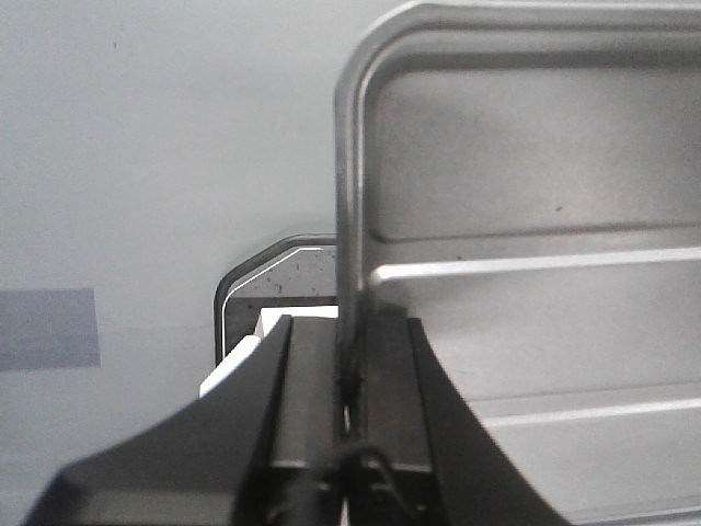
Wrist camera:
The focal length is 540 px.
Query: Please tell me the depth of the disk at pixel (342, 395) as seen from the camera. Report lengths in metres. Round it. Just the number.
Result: Not in this picture.
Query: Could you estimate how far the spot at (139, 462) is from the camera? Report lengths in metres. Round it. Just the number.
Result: 0.06
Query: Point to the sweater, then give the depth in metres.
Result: Not in the image.
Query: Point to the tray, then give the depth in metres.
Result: (527, 218), 0.14 meters
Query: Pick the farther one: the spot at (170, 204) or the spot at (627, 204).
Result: spot at (170, 204)
